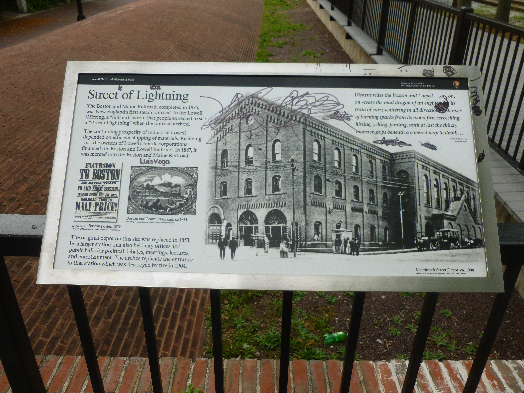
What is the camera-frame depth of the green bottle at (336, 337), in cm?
355.8
